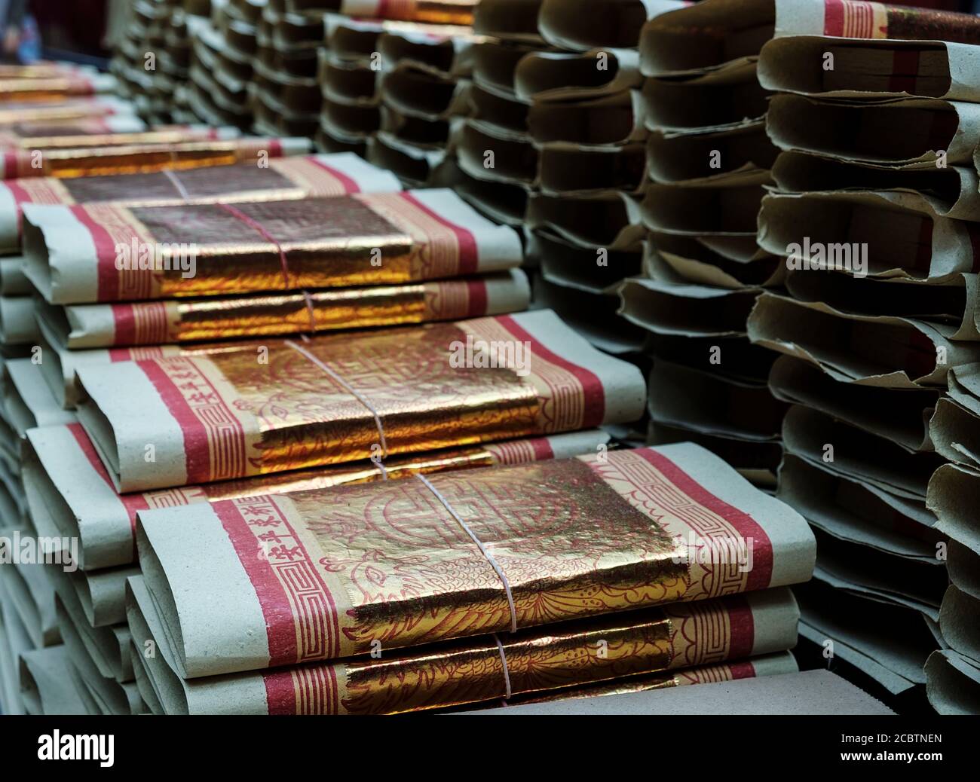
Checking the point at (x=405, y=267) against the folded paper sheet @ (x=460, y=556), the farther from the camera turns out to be the point at (x=405, y=267).
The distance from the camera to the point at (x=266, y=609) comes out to 69.5 cm.
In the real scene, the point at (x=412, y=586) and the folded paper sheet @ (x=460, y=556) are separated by 3.0 cm, point to point.
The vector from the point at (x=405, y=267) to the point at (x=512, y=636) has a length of 28.3 cm.
